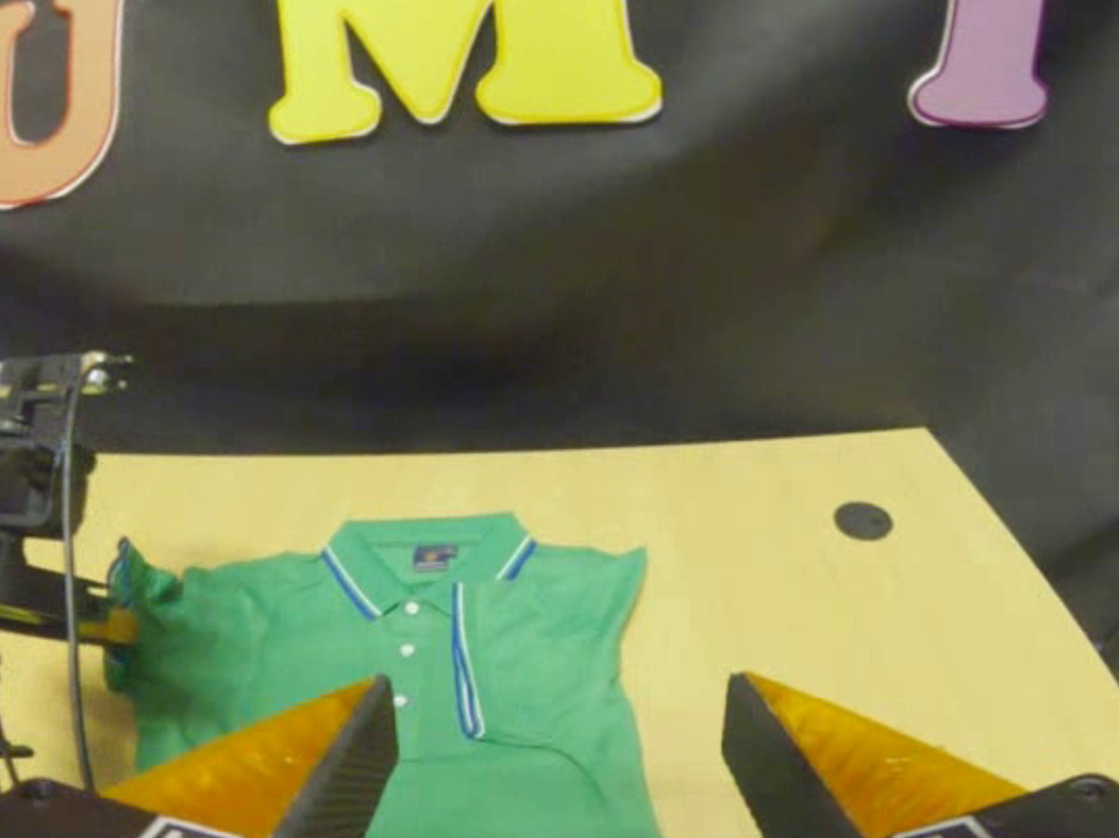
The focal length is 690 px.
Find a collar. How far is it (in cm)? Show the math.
Position in the image: (492, 540)
Endpoints: (330, 571), (526, 560)
Size in the image = √((526 − 330)² + (571 − 560)²) = 196 px
True size ≈ 15.1 cm
Depth = focal length × true size / size in the image = 690 × 15.1 / 196 = 53.2 cm
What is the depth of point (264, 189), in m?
0.556
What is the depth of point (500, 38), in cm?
46.9
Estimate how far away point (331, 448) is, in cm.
73.5
